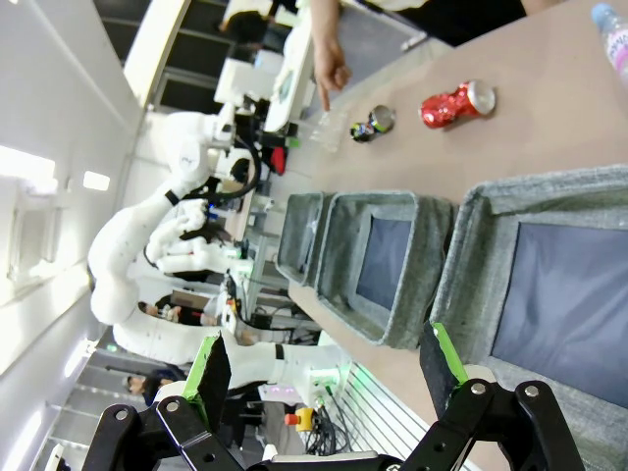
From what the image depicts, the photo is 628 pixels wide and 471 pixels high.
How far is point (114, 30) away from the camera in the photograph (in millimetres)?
4381

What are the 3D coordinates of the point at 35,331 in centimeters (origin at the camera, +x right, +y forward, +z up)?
(-261.5, 261.7, -81.6)

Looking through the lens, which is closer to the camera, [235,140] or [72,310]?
[235,140]

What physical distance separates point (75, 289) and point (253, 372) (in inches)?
151.57

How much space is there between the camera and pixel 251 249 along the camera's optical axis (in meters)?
2.730

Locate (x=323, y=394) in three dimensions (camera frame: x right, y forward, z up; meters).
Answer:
(0.030, 0.969, -0.428)

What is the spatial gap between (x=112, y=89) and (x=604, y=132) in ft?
14.253

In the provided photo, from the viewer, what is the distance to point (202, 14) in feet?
17.470

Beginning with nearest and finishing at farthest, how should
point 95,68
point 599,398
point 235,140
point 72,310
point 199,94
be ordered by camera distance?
point 599,398, point 235,140, point 95,68, point 72,310, point 199,94

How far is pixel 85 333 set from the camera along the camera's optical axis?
4253 mm

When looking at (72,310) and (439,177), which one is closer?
(439,177)

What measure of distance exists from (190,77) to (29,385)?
5247mm

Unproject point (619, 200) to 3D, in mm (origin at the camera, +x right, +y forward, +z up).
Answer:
(266, 229, 38)

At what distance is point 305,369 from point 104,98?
3.701m

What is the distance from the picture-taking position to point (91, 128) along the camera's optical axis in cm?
314.6

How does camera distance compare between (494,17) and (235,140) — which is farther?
(235,140)

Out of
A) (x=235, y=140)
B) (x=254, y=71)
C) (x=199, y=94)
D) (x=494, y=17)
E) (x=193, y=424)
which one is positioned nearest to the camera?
(x=193, y=424)

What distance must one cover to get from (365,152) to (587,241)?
592 mm

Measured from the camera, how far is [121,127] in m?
4.118

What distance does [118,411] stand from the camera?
0.087 meters

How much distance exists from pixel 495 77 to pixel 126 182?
598.7 centimetres

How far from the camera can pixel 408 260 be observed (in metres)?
0.455

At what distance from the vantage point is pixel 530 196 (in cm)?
30.4
